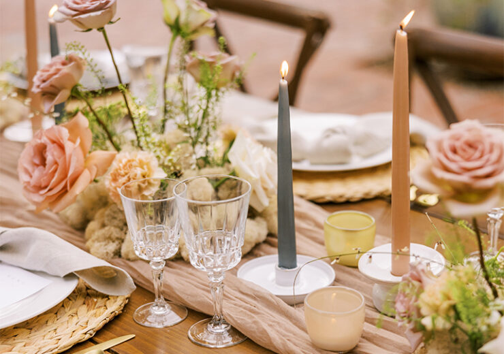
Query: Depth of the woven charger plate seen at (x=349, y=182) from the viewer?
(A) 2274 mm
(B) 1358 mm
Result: B
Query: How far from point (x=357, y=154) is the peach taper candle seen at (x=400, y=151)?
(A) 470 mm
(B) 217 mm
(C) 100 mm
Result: A
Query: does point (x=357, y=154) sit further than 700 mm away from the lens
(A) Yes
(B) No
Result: A
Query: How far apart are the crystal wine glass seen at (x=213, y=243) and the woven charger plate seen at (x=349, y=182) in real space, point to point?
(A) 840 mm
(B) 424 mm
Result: B
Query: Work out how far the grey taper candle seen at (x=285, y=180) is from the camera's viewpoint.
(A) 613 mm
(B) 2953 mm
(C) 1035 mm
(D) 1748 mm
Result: C
